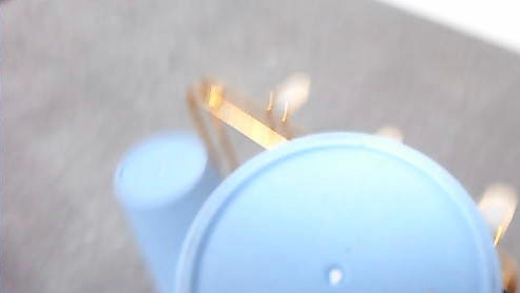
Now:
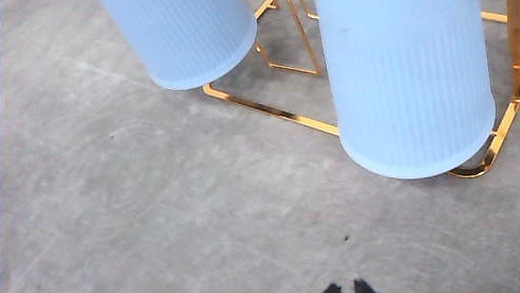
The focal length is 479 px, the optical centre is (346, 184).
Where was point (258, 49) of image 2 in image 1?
hidden
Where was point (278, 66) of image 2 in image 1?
hidden
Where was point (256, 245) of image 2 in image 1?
out of view
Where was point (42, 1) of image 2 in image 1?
[66, 116]
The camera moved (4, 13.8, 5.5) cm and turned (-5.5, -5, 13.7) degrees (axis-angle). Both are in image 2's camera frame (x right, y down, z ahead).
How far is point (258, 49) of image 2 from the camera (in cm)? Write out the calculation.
Match in image 1: hidden, so can't triangulate
Depth ≈ 37.0 cm
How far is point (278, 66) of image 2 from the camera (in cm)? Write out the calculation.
Match in image 1: hidden, so can't triangulate
Depth ≈ 36.4 cm
